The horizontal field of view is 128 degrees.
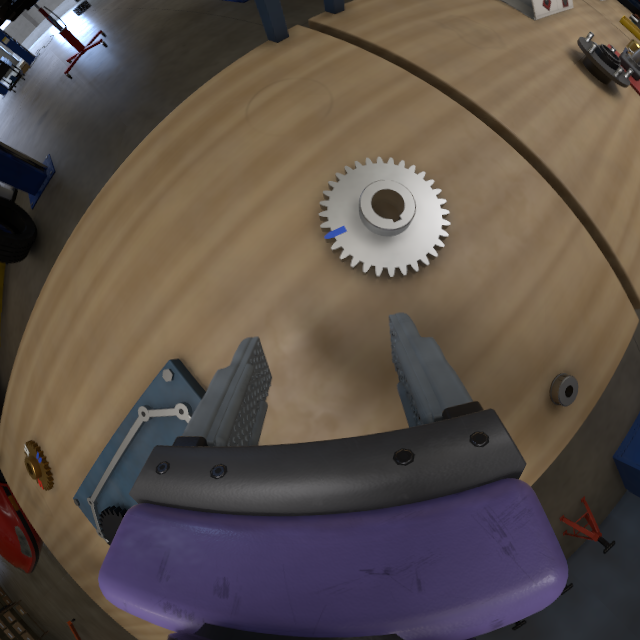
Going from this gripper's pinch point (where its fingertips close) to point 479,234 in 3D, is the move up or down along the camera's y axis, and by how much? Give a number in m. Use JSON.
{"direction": "up", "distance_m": 0.097}

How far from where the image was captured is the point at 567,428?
214 millimetres

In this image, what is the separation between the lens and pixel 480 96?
23.8 centimetres

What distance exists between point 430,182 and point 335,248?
112 millimetres

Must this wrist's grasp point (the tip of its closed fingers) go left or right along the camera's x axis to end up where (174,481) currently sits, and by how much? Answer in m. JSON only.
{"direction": "left", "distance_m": 0.040}

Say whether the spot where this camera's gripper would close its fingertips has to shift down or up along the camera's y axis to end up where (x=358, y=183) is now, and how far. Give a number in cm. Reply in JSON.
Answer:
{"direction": "up", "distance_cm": 13.9}

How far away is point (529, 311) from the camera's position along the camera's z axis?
0.23 m

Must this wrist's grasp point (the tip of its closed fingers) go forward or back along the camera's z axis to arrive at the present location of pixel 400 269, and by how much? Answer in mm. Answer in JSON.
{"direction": "forward", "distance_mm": 78}

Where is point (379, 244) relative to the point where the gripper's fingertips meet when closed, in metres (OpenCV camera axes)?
(0.047, -0.079, 0.081)

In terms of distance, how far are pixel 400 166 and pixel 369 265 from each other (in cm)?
10.4

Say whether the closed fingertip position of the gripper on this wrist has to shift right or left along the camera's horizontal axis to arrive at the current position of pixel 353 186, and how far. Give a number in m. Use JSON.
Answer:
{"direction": "right", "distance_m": 0.026}

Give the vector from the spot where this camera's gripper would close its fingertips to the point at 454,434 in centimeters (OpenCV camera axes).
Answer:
(2.7, 1.1, -9.6)

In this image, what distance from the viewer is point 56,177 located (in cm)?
140.0

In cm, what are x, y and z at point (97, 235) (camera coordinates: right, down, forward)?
(-29.4, -11.2, 28.7)

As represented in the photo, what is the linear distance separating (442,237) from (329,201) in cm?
10.6

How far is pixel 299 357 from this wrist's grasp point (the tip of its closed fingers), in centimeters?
10.1

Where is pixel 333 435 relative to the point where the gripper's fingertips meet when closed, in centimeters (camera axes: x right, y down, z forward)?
(0.8, 8.9, 9.1)

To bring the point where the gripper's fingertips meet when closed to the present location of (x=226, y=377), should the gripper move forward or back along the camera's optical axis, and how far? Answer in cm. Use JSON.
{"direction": "back", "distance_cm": 3.7}

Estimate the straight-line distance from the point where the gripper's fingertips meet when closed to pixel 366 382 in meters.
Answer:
0.10

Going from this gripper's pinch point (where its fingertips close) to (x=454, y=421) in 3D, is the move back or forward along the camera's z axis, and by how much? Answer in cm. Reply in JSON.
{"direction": "back", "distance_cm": 9.3}
